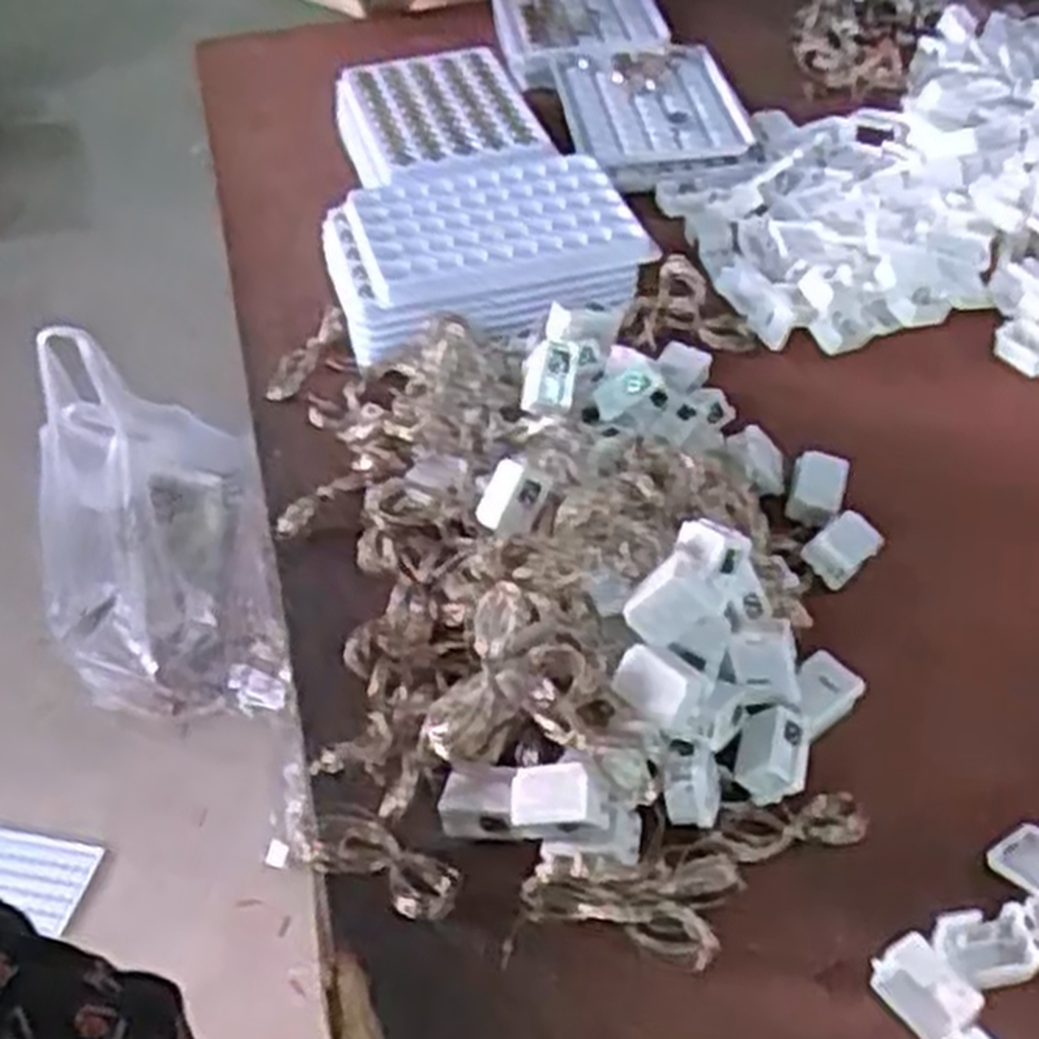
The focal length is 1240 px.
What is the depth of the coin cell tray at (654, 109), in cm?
69.2
